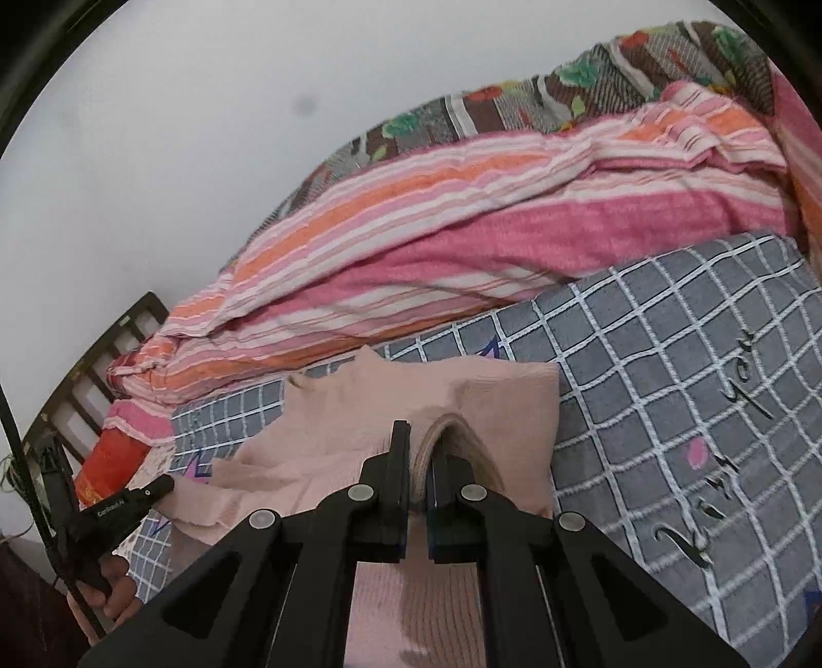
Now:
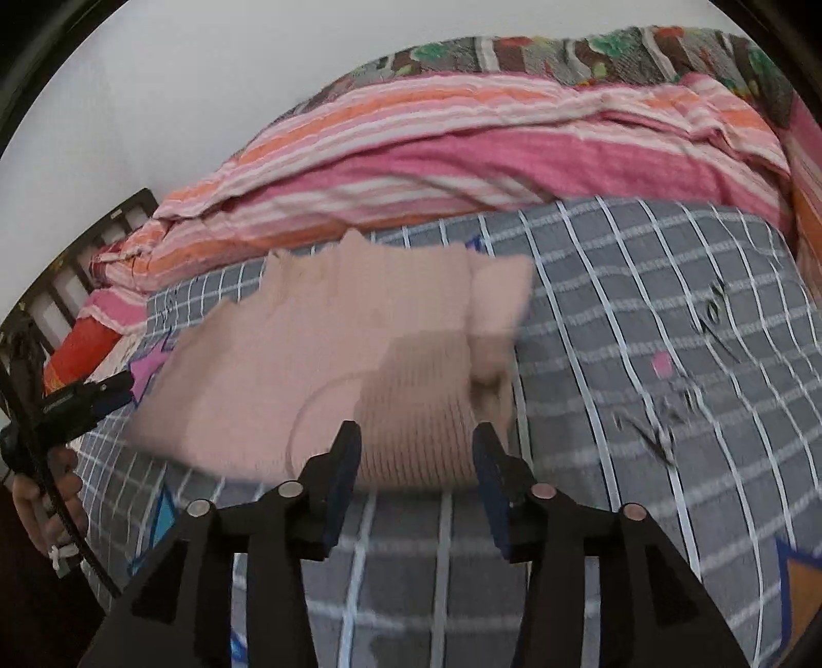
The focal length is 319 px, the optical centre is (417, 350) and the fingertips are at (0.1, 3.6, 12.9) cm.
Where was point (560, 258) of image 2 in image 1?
[582, 347]
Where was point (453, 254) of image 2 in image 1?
[473, 366]
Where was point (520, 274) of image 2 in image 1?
[545, 381]
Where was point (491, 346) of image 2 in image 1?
[527, 476]
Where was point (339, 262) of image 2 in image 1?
[358, 386]
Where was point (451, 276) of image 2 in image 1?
[475, 394]
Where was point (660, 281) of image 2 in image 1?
[686, 351]
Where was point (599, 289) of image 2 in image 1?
[626, 380]
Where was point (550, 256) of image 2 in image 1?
[573, 349]
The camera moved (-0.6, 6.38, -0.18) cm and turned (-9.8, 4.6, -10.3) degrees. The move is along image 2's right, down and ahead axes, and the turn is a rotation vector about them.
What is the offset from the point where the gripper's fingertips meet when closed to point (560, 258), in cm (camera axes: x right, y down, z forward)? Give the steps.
Same point in image 1: (582, 347)
Lens distortion: too large to triangulate
Estimated depth: about 25.8 cm
Right of the camera: about 13.0 cm
Down from the camera: about -8.3 cm
Offset = (right, down, depth) - fingertips = (13.0, -8.3, 25.8) - (0.1, 3.6, 12.9) = (12.9, -11.9, 12.9) cm
If I closed now, would that point be between the fingertips? no
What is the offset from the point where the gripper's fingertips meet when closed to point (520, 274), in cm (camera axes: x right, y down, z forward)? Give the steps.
Same point in image 1: (545, 381)
Lens distortion: too large to triangulate
Estimated depth: about 25.5 cm
Right of the camera: about 8.8 cm
Down from the camera: about -6.4 cm
Offset = (right, down, depth) - fingertips = (8.8, -6.4, 25.5) - (0.1, 3.6, 12.9) = (8.7, -10.0, 12.6) cm
If I closed now, would that point be between the fingertips? no
